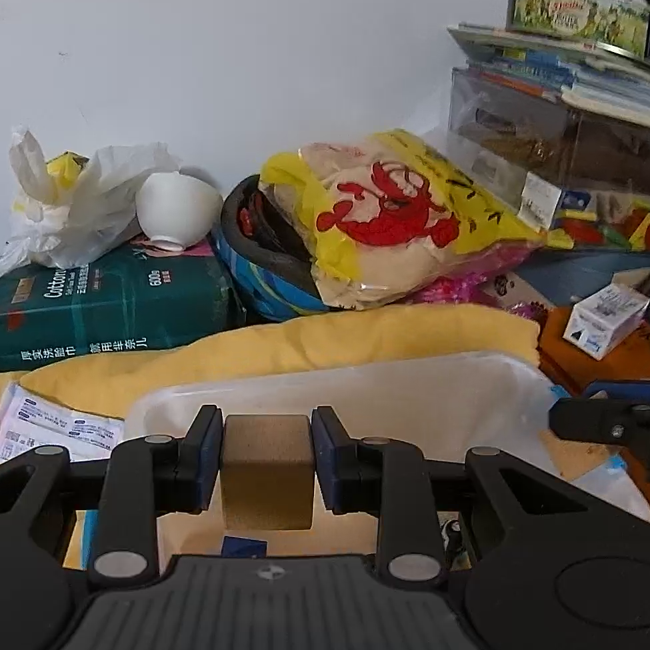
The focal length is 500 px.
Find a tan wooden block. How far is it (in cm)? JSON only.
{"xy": [267, 469], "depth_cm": 12.4}
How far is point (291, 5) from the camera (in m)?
0.54
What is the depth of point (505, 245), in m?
0.48
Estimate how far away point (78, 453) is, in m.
0.38
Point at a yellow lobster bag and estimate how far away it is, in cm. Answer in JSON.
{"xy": [401, 219], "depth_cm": 44.2}
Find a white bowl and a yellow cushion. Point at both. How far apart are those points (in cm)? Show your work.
White bowl: pixel (177, 216), depth ≈ 52.6 cm
Yellow cushion: pixel (334, 346), depth ≈ 47.4 cm
Gap in the image plane ≈ 21.0 cm
Depth gap = 52.6 - 47.4 = 5.2 cm
Total distance = √(gap in the image plane² + depth gap²) = √(21.0² + 5.2²) = 21.6 cm
